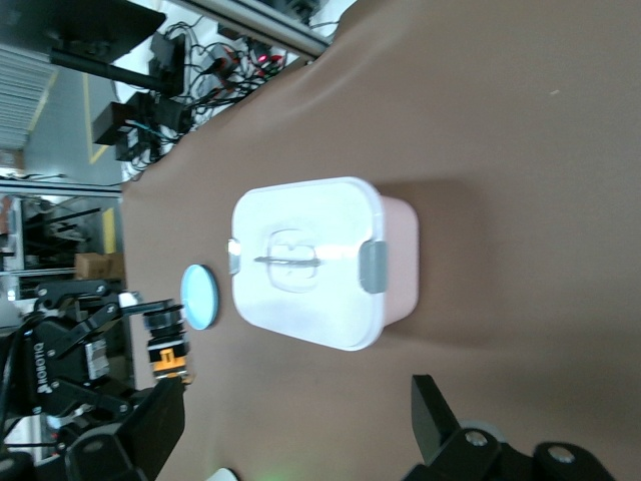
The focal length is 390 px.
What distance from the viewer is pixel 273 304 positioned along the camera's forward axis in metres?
0.634

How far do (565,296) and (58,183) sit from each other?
1707 millimetres

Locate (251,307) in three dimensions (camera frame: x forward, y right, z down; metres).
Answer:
(0.674, -0.123, 0.113)

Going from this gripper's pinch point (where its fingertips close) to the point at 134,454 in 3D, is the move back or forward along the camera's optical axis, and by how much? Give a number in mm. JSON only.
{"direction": "back", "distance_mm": 51}

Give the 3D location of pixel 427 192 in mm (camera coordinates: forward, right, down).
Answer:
(608, 163, -77)

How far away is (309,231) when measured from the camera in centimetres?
57.4

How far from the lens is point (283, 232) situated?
61.6cm

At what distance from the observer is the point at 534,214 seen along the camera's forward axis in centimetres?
50.1

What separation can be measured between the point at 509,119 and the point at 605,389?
1.160 feet

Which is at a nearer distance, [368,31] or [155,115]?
[368,31]

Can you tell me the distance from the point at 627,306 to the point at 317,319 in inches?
14.82

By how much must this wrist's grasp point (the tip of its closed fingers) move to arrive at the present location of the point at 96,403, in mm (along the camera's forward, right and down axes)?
(136, -166, 66)

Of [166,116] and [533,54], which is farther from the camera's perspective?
[166,116]

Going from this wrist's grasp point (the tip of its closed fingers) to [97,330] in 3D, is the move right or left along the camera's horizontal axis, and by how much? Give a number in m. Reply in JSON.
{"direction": "left", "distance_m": 0.170}

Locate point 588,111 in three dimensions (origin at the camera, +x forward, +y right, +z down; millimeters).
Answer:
(457, 316, -155)

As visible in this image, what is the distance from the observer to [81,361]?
304 mm

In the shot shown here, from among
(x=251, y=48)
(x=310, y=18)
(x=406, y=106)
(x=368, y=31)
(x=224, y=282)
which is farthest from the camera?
(x=224, y=282)

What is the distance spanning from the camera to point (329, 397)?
30.02 inches

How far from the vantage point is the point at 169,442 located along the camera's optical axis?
0.134m

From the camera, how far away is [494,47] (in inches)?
20.91

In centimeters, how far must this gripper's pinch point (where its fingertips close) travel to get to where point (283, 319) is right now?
45.9

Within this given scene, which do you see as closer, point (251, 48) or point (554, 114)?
point (554, 114)

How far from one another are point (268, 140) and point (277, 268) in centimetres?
37.8

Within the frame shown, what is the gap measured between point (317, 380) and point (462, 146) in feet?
1.704

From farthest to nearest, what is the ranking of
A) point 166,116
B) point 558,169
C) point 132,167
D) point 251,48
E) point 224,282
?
1. point 132,167
2. point 166,116
3. point 224,282
4. point 251,48
5. point 558,169

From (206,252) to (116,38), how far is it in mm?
632

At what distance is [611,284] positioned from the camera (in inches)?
17.49
